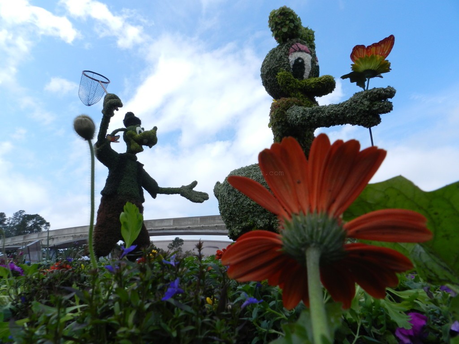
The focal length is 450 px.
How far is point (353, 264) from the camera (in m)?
0.57
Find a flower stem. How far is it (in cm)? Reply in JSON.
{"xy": [92, 210], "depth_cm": 70.3}
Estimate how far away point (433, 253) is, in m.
0.59
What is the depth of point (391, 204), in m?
0.59
